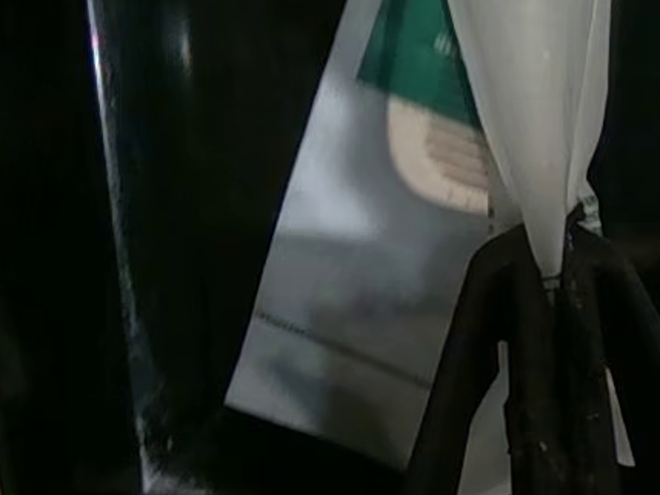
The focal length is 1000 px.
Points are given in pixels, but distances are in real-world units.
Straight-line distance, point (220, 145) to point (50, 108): 2.8 cm.
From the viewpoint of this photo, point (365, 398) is 17.8 cm away.
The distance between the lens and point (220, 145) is 17.8 cm.
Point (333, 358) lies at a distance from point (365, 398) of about 0.9 cm.
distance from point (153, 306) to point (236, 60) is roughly 4.8 cm
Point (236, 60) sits 17.4 cm from the camera.
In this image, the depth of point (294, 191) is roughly 17.4 cm.
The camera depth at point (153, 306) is 18.8 cm.
